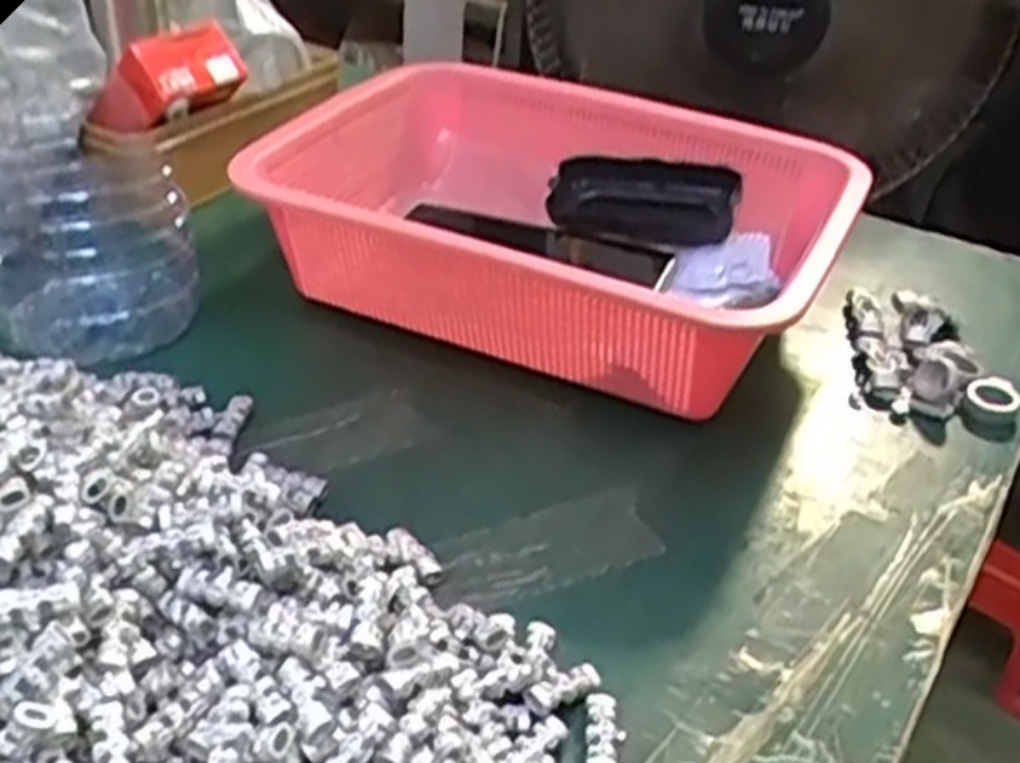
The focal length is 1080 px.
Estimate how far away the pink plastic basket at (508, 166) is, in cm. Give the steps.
Edge pixels: (274, 129), (815, 299)
True span ≈ 31.7 cm
Span in the image = √((815 − 274)² + (299 − 129)²) = 567 px
Depth = focal length × true span ÷ span in the image = 1080 × 31.7 ÷ 567 = 60.4 cm
